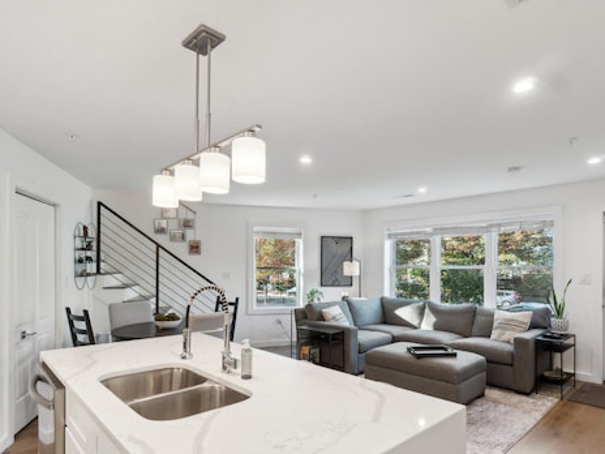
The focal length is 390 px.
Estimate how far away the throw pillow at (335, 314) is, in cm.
532.8
